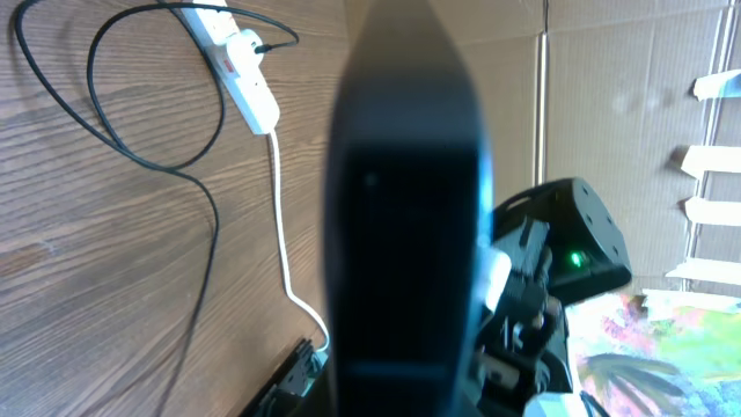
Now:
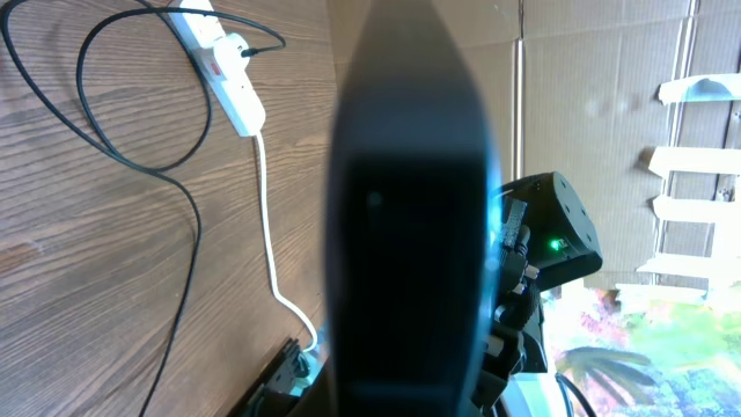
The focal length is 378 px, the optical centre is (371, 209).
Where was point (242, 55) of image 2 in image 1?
[256, 51]
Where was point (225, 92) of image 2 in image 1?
[238, 89]
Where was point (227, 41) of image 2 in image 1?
[240, 37]
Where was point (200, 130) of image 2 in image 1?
[213, 128]
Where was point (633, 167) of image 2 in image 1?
[664, 167]
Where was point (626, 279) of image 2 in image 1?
[654, 285]
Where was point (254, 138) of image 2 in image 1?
[268, 136]
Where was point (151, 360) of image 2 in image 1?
[162, 361]
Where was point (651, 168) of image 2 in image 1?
[683, 168]
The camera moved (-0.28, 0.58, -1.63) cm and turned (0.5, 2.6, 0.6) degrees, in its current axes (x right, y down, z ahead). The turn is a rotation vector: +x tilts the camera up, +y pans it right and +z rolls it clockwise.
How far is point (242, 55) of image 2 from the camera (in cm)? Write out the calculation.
In image 1: (256, 51)
Lens distortion: small
With the camera's turn undone = (256, 51) rotated by (-0.5, -2.6, -0.6) degrees = (236, 54)
Parallax in x = 236 - 242 = -6 px, too small to triangulate
Depth by eye ≈ 52.8 cm
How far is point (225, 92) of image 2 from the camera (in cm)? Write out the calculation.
In image 1: (238, 89)
Lens distortion: small
With the camera's turn undone = (238, 89) rotated by (-0.5, -2.6, -0.6) degrees = (218, 92)
Parallax in x = 218 - 225 = -7 px, too small to triangulate
Depth by eye ≈ 54.8 cm
